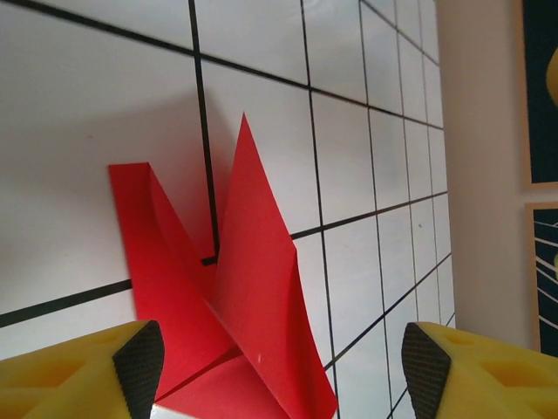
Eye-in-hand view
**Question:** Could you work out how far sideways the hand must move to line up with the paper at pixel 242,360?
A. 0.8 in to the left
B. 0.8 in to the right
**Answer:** A.

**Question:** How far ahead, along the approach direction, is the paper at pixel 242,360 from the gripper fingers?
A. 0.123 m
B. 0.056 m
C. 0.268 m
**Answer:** B.

